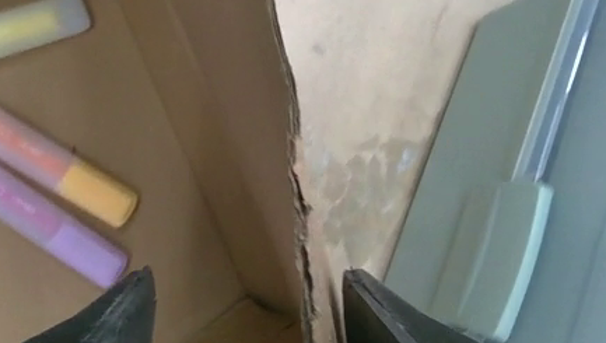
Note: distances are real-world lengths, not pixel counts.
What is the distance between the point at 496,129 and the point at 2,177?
301 mm

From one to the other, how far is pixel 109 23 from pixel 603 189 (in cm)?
29.8

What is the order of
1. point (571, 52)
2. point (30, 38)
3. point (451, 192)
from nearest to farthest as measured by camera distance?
point (30, 38), point (571, 52), point (451, 192)

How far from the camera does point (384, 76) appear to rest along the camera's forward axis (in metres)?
0.45

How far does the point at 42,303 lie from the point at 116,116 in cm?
11.6

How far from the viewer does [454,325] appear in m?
0.35

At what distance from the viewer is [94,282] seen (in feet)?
1.15

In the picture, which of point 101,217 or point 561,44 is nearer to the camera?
point 101,217

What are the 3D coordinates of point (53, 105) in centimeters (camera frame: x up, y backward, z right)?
(3.8, -34.2, -14.5)

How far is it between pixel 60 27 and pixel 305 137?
176mm

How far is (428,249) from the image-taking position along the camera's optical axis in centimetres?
41.2

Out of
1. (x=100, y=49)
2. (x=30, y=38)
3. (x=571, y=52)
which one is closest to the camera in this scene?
(x=30, y=38)

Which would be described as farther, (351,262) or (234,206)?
(351,262)

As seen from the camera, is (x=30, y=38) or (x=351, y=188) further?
(x=351, y=188)

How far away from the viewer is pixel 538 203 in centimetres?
33.8

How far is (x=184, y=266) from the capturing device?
38.1 cm

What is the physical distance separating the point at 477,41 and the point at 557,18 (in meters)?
0.08

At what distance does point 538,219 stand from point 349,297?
0.785ft

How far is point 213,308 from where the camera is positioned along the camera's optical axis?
39.1 centimetres

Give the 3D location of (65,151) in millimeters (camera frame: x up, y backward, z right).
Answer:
(11, -336, -136)

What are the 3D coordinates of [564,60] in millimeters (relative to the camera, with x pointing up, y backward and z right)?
(68, -379, 159)

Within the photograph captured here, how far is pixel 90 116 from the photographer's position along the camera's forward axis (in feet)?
1.15

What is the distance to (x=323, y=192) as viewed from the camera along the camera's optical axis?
431 mm
